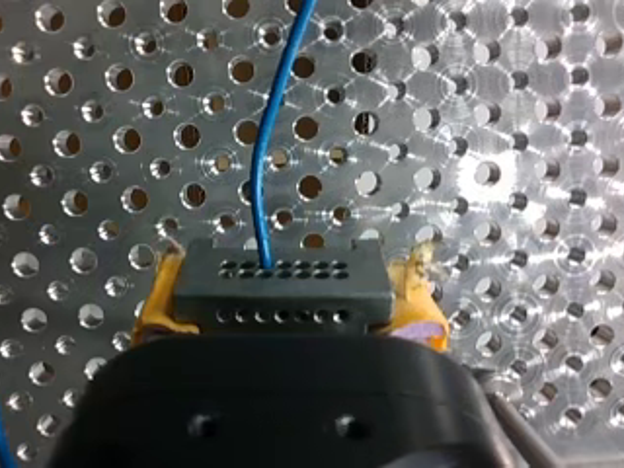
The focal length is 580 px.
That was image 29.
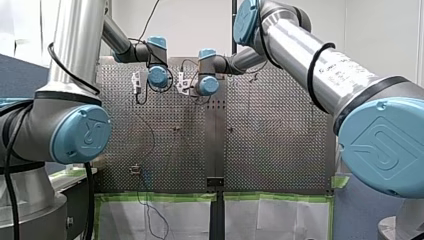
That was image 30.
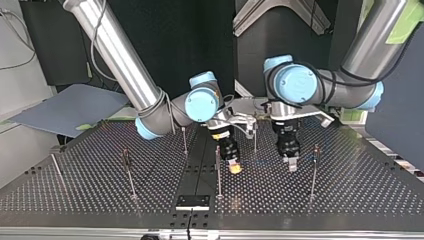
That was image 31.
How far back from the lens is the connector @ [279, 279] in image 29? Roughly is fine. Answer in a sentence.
The depth of the connector @ [279, 279] in image 29 is 115 millimeters.
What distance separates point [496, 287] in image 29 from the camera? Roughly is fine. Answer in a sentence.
Relative to the camera, point [496, 287] in image 29 sits at a depth of 210 millimeters.
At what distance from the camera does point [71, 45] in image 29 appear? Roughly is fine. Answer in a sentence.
The estimated depth of point [71, 45] in image 29 from the camera is 188 millimeters.
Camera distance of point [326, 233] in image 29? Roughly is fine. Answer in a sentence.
Along the camera's viewing axis, point [326, 233] in image 29 is 204 millimeters out.
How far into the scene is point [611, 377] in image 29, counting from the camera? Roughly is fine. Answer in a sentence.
Point [611, 377] in image 29 appears at a camera distance of 218 millimeters.
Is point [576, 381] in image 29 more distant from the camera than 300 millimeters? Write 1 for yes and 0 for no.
0
